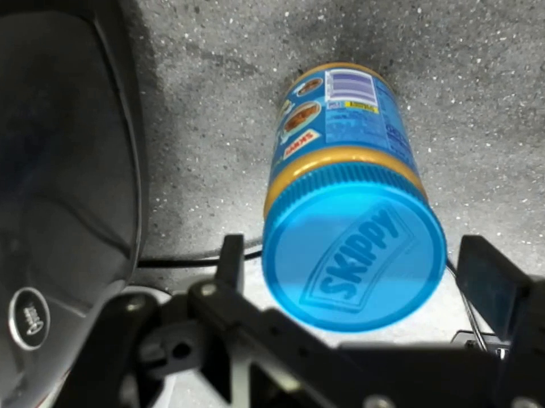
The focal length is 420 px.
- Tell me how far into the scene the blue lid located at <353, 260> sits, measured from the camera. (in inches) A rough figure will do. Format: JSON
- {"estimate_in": 6}
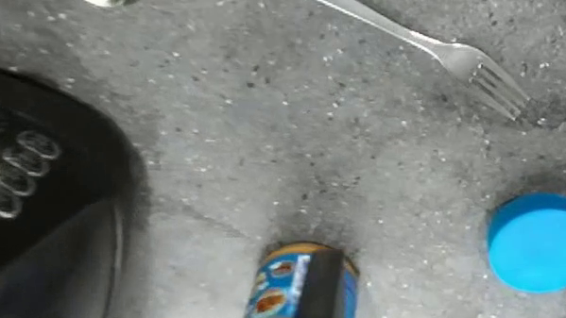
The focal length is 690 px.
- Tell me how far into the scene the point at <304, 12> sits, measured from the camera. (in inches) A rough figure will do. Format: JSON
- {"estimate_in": 15}
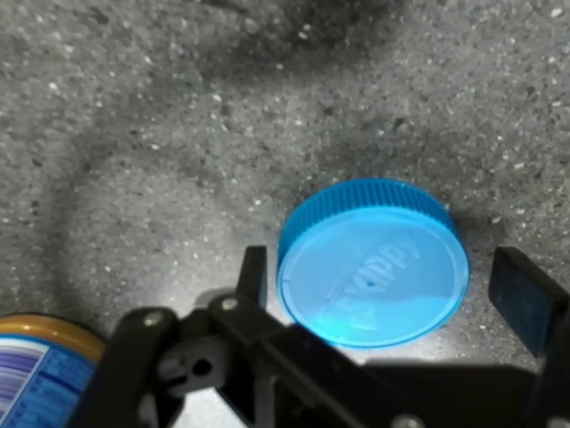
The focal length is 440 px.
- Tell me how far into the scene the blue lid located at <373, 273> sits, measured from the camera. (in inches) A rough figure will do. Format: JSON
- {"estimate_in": 6}
